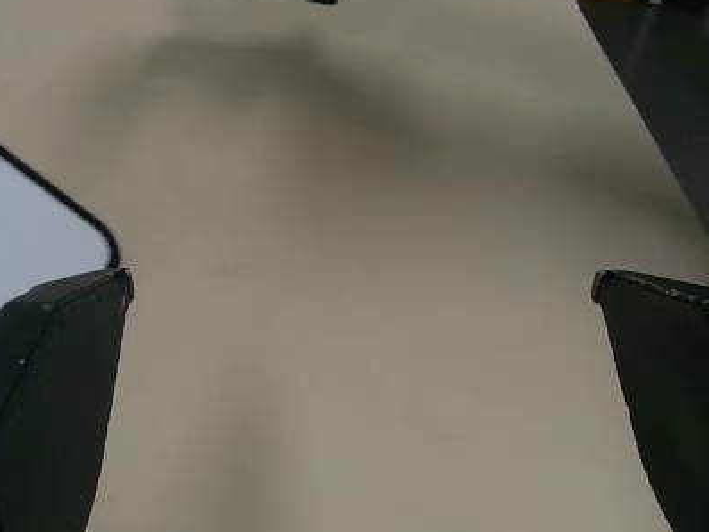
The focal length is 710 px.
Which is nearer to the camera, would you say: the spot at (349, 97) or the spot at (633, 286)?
The spot at (633, 286)
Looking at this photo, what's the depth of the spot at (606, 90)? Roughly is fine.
Approximately 44 centimetres
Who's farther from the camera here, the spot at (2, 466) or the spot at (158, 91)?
The spot at (158, 91)
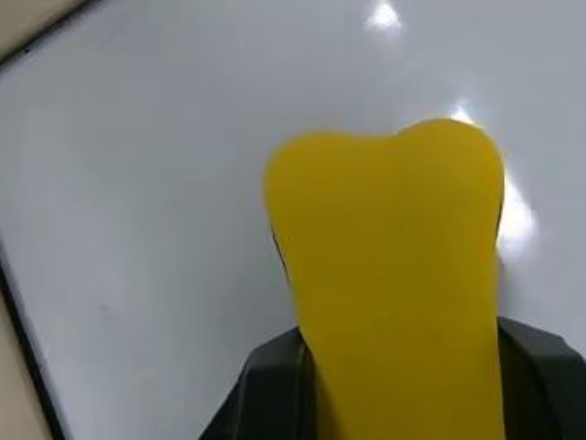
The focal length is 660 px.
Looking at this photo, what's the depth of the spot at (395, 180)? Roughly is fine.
Approximately 9 centimetres
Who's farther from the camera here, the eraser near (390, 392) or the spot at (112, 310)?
The spot at (112, 310)
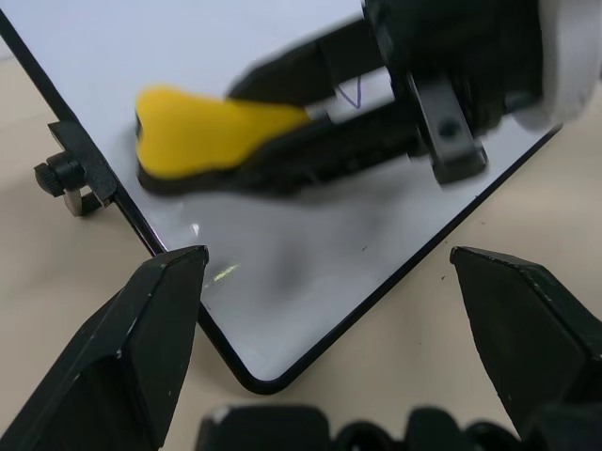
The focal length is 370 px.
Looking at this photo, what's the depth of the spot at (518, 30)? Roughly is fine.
Approximately 11 centimetres
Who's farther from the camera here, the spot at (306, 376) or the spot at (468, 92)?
The spot at (306, 376)
